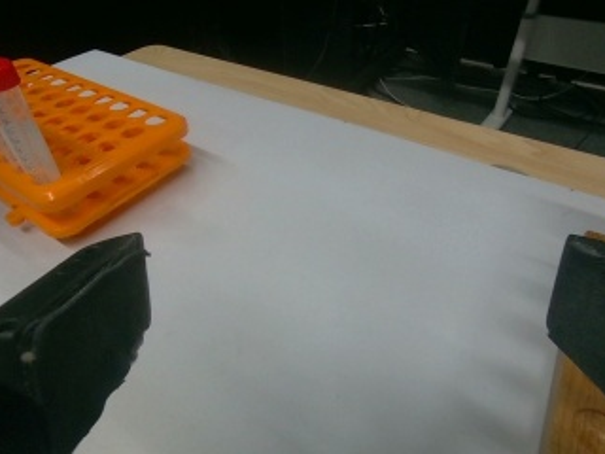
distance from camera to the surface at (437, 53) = 1652 mm
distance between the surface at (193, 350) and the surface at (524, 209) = 247 mm
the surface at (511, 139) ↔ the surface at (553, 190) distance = 109 mm
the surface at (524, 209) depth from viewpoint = 298 mm
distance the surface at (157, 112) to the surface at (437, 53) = 1605 mm
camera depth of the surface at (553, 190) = 313 mm
